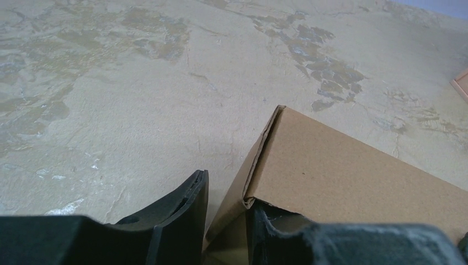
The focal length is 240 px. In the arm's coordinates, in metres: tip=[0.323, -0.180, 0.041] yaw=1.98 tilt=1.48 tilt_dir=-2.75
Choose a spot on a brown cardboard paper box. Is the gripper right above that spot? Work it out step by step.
Brown cardboard paper box: at (314, 172)
Where the gripper would land: (217, 194)
Offset right in the image: about 0.029 m
Offset up in the image: about -0.022 m (measured parallel to the ground, though from here the point appears above the landing spot)
Image right, in the arm's axes = (cos(yaw), sin(yaw)) = (cos(1.98), sin(1.98)) = (-0.398, 0.917)
Image up, in the arm's axes = (-sin(yaw), cos(yaw)) = (-0.917, -0.398)
Move = offset right * image right + offset up * image up = 0.029 * (-0.398, 0.917) + (-0.022) * (-0.917, -0.398) = (0.009, 0.035) m
Target = tip + move = (0.323, -0.180) + (0.009, 0.035) = (0.332, -0.145) m
Length of the move = sqrt(0.009^2 + 0.035^2) = 0.036 m
Lined up (within 0.02 m)? 0.036 >= 0.02, so no
